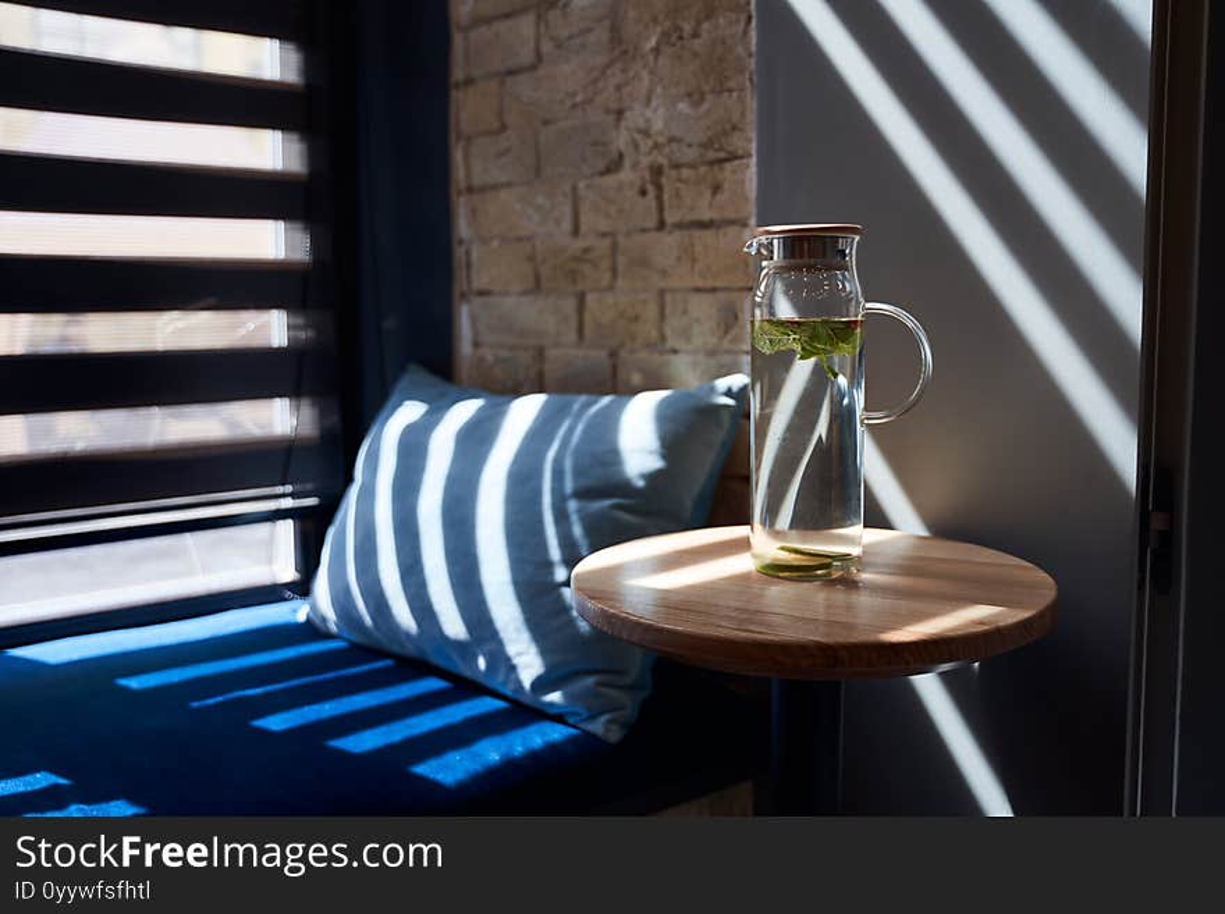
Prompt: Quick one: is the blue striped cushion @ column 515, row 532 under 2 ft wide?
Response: yes

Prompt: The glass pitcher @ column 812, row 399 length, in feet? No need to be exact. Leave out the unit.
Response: 1

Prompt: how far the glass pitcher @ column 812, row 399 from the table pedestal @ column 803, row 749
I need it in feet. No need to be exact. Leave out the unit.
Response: 1

